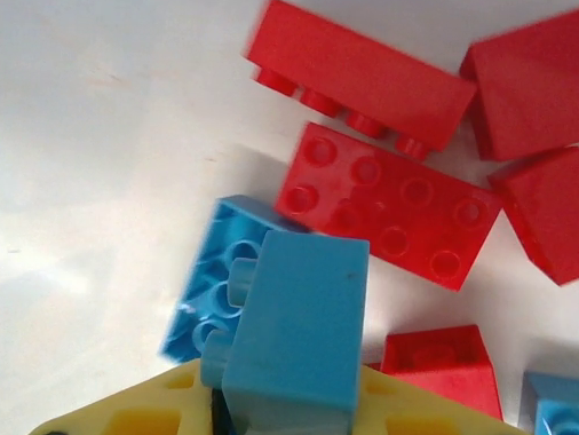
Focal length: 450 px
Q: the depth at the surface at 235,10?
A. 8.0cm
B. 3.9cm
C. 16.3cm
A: C. 16.3cm
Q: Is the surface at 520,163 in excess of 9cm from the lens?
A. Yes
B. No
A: A. Yes
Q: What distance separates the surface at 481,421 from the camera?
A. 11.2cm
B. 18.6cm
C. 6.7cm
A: C. 6.7cm
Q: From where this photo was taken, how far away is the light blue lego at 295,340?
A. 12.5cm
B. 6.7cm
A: B. 6.7cm
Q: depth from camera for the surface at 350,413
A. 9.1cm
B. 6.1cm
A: B. 6.1cm
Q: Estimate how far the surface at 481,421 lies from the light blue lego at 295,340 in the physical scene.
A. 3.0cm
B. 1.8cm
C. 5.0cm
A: A. 3.0cm
